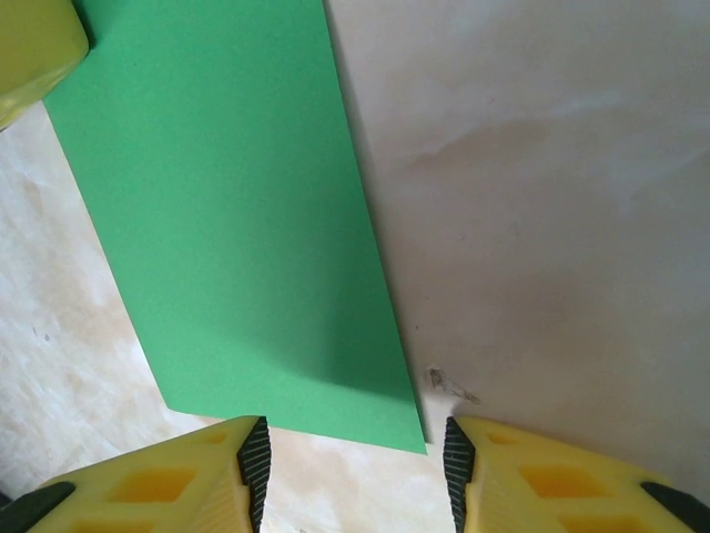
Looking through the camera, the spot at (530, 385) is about 3 in away.
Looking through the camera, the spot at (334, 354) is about 4 in away.
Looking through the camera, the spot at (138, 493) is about 3 in away.
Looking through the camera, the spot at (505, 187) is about 3 in away.
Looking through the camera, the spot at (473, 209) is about 3 in away.
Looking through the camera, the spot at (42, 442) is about 10 in away.
